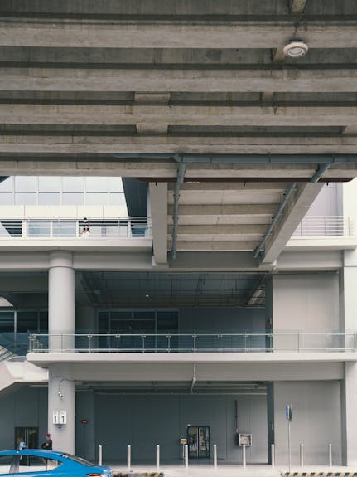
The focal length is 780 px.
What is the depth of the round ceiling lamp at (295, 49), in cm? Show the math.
Edges: (283, 50), (308, 49)
True span: about 35.0 cm
Apparent span = sqrt((308 - 283)^2 + (50 - 49)^2) = 25 px
Distance from the camera = focal length * true span / apparent span = 780 * 35.0 / 25 = 1092.0 cm
